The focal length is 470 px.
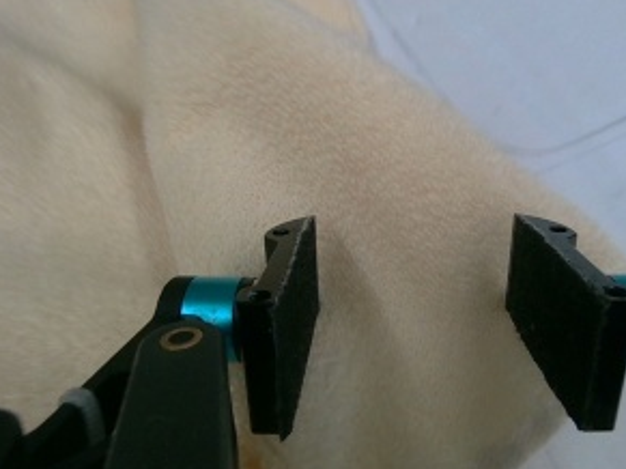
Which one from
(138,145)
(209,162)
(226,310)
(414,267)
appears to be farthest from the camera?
(138,145)

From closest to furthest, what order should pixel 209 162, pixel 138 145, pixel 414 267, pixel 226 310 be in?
pixel 226 310, pixel 414 267, pixel 209 162, pixel 138 145

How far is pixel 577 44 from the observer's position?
6.32 inches

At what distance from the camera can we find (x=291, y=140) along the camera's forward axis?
0.147 meters

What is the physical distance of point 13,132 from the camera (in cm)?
18.0

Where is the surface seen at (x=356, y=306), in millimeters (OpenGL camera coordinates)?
(12, -20, -129)

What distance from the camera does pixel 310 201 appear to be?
0.459 ft

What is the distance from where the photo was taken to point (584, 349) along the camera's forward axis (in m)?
0.070

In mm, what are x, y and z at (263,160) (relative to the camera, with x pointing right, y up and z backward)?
(-15, 23, -147)

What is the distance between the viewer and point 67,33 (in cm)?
19.0

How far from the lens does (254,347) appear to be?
0.248 ft

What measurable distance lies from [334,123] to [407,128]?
2.2 centimetres

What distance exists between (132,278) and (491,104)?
134 mm

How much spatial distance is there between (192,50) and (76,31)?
55 millimetres

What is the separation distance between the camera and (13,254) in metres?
0.166

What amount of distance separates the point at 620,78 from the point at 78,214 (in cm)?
19.4

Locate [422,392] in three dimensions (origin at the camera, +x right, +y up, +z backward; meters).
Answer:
(0.028, -0.040, -0.115)

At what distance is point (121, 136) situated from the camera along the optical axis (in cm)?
17.4

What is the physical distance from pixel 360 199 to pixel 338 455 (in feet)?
0.225

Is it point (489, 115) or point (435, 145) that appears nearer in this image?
point (435, 145)

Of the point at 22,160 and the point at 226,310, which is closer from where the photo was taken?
the point at 226,310

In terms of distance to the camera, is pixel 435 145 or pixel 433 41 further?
pixel 433 41
